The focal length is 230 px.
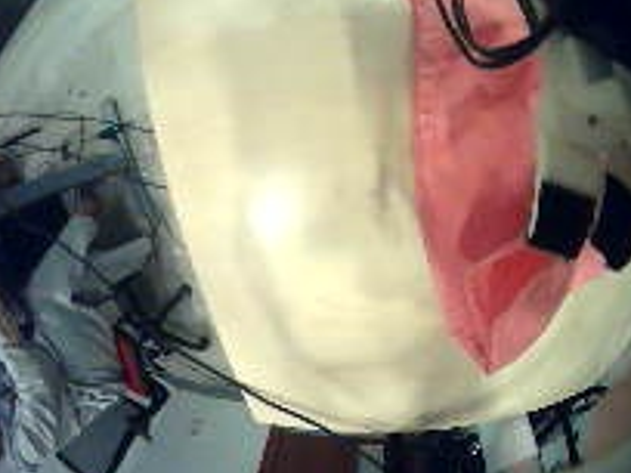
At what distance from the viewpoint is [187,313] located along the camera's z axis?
121.2 centimetres

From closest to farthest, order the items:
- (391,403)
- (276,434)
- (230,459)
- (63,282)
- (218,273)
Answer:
(218,273) < (391,403) < (63,282) < (230,459) < (276,434)

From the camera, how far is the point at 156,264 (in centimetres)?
109.3

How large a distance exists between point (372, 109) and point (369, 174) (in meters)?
0.037

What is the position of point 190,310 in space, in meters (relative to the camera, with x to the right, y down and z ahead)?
(-0.744, 0.431, 1.197)

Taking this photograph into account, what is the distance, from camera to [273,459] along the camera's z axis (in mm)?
1021

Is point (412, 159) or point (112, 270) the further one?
point (112, 270)

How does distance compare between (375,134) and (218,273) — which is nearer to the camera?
(375,134)

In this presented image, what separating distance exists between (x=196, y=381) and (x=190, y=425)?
0.364 meters

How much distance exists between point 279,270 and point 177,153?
110mm

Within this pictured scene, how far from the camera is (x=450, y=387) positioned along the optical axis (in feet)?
0.658

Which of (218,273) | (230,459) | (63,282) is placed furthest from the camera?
(230,459)

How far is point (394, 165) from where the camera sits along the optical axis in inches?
5.26

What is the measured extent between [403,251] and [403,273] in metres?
0.016

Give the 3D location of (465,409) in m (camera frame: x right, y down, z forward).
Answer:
(0.203, 0.205, 0.217)

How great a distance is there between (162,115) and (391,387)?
0.310m

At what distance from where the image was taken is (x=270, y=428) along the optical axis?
1.202 metres

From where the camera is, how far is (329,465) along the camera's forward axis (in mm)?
1030

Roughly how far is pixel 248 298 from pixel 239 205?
0.250 ft

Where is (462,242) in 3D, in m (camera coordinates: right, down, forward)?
(0.079, 0.001, 0.116)

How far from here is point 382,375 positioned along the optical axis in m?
0.198

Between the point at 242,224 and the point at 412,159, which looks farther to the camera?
the point at 242,224

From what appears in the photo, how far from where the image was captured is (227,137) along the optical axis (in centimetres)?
13.3
